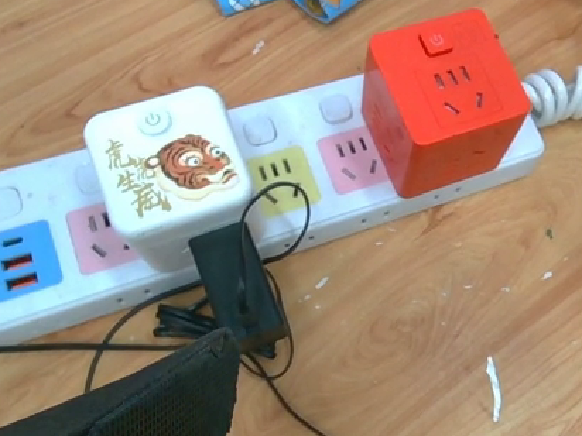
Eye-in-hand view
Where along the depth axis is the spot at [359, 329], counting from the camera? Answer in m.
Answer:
Approximately 0.318 m.
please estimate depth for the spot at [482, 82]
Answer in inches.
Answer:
Maybe 10.5 in.
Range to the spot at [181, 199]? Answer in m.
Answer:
The spot at [181, 199] sits about 0.254 m away.
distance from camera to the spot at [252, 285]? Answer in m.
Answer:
Around 0.261 m.
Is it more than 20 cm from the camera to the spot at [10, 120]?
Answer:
yep
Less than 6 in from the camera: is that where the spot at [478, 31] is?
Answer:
nope
